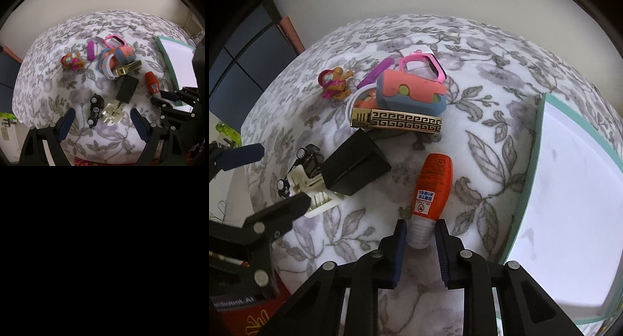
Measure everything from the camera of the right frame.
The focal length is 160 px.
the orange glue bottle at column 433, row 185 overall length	3.0 inches
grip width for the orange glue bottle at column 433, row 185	1.0 inches
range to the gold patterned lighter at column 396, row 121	4.8 inches
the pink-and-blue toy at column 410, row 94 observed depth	4.9 inches
